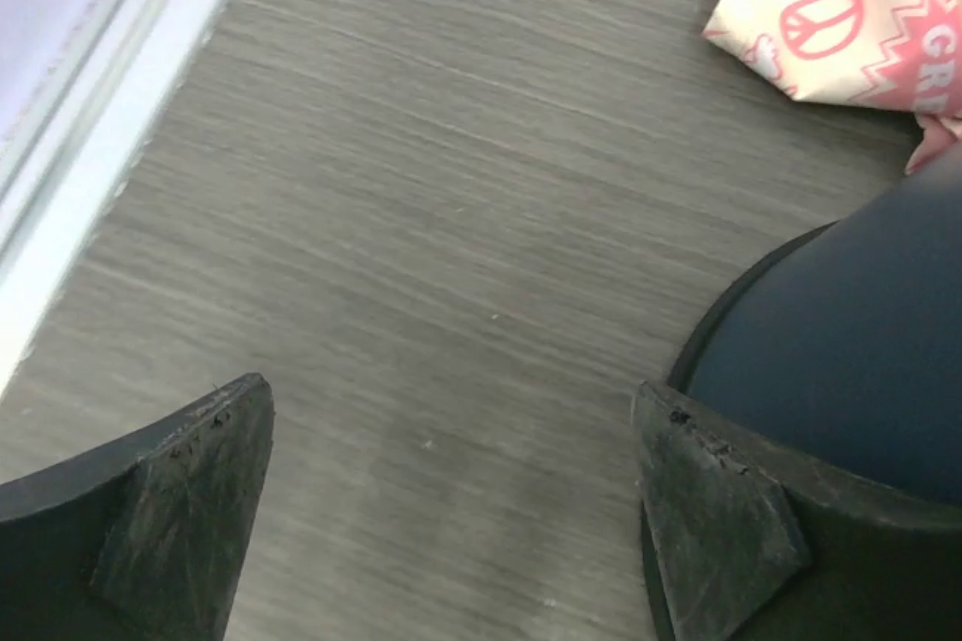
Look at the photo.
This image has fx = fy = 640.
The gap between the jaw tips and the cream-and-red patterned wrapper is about 21 centimetres.
